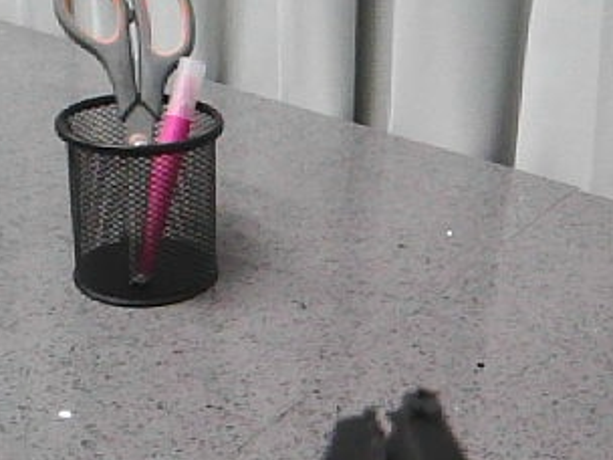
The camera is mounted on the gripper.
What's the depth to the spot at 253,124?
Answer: 32.5 in
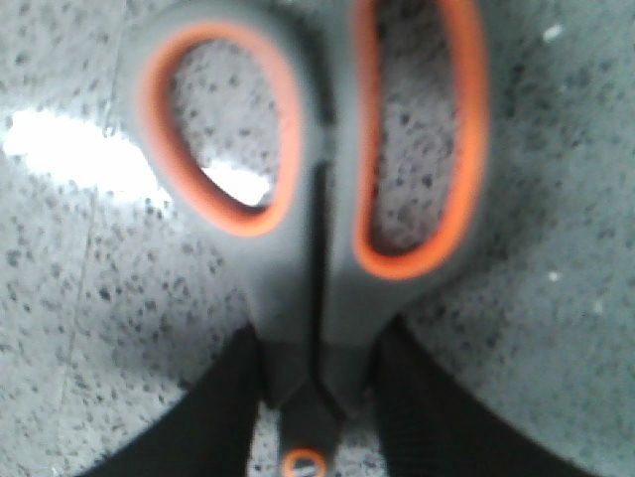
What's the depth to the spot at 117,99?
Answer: 3.9 in
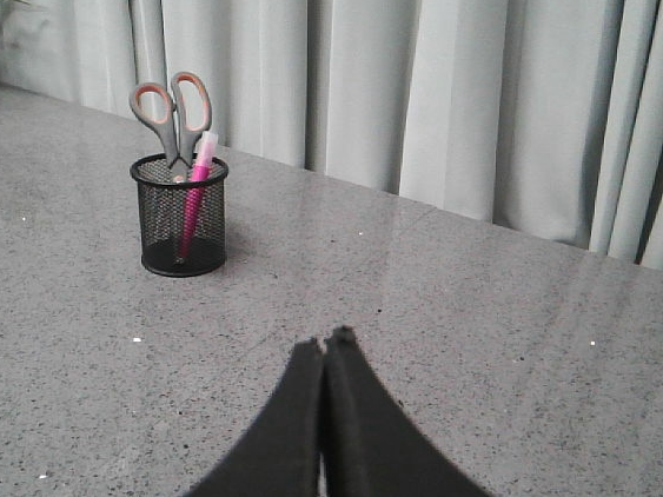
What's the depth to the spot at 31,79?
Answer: 43.6 in
